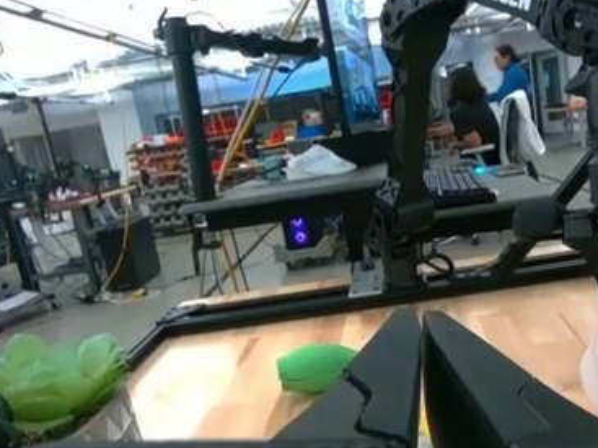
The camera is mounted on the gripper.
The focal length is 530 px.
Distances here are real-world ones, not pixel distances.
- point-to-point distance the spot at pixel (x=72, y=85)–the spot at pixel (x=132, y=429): 4805 millimeters.
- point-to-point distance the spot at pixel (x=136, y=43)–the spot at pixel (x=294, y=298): 4295 millimeters.
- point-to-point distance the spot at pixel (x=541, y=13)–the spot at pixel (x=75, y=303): 3837 millimeters.
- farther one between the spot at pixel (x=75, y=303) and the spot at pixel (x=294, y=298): The spot at pixel (x=75, y=303).
